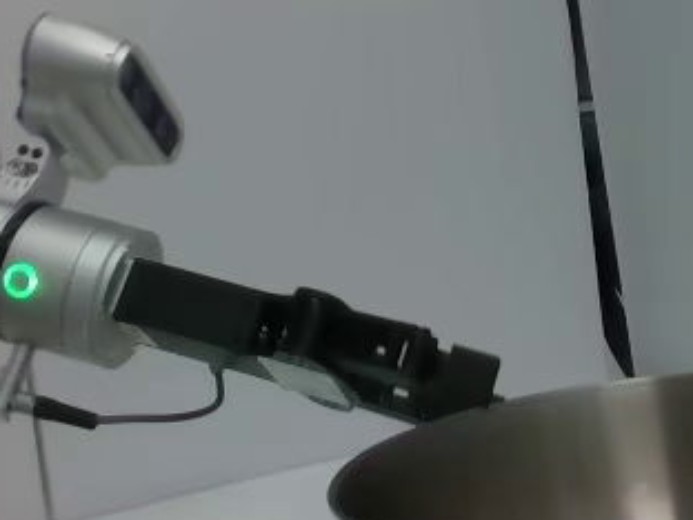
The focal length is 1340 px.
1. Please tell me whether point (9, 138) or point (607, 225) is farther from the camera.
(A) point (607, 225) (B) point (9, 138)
A
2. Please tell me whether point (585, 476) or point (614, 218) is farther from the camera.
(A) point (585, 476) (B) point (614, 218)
B
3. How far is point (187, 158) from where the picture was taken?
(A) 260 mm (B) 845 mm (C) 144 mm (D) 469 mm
B
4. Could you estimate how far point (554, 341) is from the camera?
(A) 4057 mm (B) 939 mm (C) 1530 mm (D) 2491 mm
B
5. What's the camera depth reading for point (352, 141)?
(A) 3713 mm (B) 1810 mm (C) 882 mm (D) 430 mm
C
